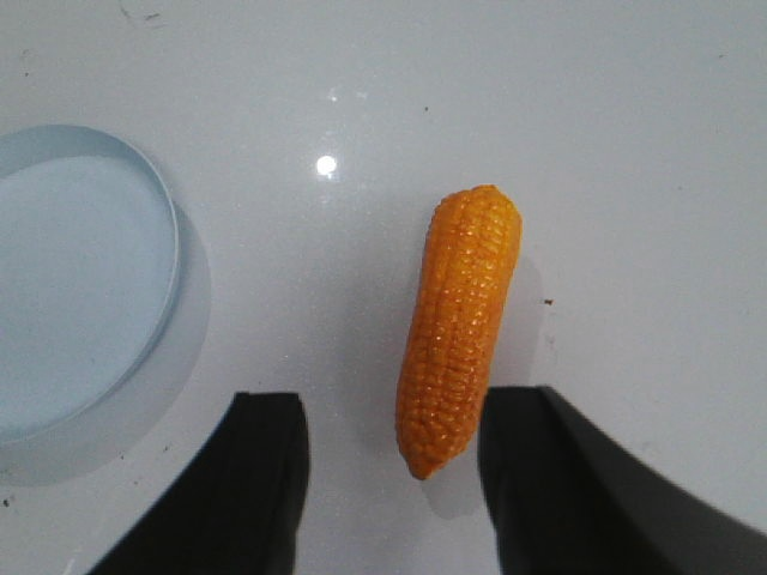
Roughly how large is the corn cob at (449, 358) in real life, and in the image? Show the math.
True size: about 13.4 cm
Opposite edges: (426, 477), (484, 186)
Size in the image = sqrt((484 - 426)^2 + (477 - 186)^2) = 297 px
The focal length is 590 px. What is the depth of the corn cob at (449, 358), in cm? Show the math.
Distance = focal length * true size / size in the image = 590 * 13.4 / 297 = 26.6 cm
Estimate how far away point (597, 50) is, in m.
0.341
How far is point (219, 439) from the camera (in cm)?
9.4
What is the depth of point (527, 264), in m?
0.307
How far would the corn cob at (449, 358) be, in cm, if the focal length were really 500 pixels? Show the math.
Distance = focal length * true size / size in the image = 500 * 13.4 / 297 = 22.6 cm
